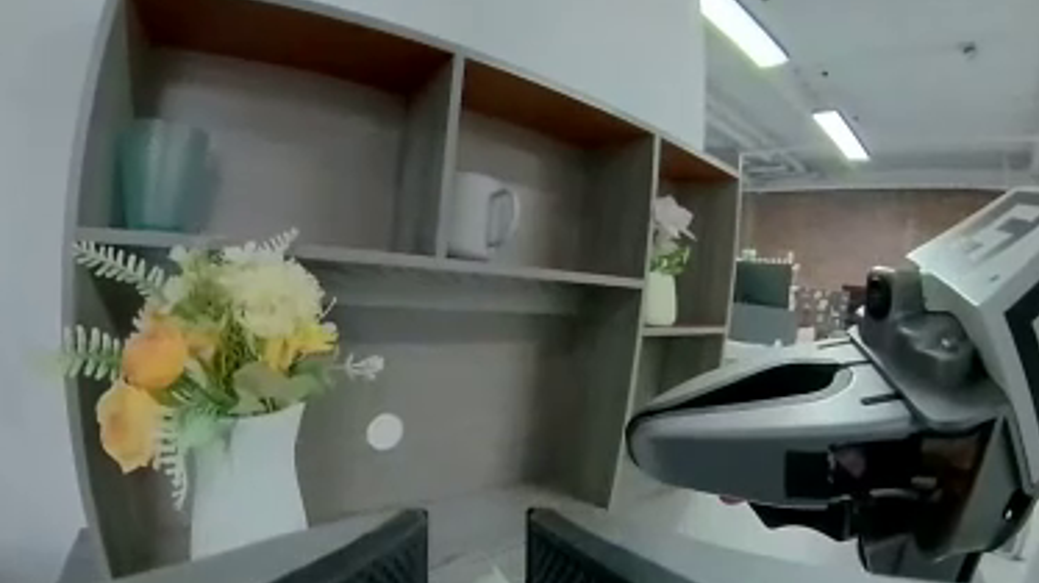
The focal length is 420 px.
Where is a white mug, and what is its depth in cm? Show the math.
Location: (481, 209)
Endpoints: (477, 260), (489, 177)
Size in the image = √((489 - 477)² + (260 - 177)²) = 84 px
True size ≈ 8.9 cm
Distance from the camera = focal length × true size / size in the image = 420 × 8.9 / 84 = 44.5 cm
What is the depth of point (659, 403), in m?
0.169
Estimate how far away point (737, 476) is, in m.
0.130
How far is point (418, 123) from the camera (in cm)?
44.2
